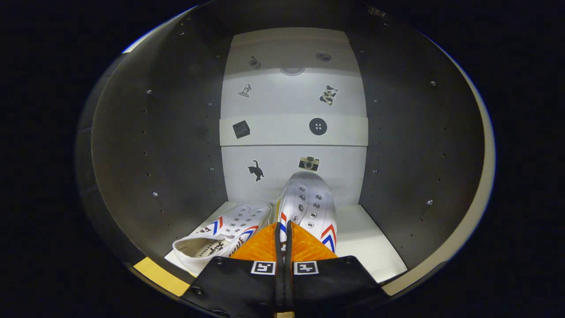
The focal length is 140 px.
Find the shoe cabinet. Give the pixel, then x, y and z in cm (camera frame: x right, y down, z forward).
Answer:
(366, 240), at (13.3, 14.5, 18.3)

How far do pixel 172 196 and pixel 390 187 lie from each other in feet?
1.15

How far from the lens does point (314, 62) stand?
263 millimetres

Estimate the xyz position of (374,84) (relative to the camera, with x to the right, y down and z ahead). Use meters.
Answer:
(0.180, -0.189, 0.212)

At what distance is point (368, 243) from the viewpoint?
174mm

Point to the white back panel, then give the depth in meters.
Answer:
[291, 101], 0.289 meters

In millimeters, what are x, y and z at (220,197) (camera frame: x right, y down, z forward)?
(-159, 91, 315)

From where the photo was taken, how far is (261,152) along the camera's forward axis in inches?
12.45

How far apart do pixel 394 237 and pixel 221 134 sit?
42.3 cm

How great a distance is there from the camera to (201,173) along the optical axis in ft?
0.82

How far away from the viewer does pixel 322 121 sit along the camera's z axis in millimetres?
291

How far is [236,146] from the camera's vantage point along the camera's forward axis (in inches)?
12.56

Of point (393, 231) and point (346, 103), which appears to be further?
point (346, 103)

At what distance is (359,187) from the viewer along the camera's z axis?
313mm

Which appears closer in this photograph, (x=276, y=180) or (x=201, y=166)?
(x=201, y=166)

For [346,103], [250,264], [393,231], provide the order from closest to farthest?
[250,264] → [393,231] → [346,103]

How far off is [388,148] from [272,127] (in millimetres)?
238

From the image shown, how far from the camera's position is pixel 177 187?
0.586ft

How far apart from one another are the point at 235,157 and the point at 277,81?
22.7 centimetres
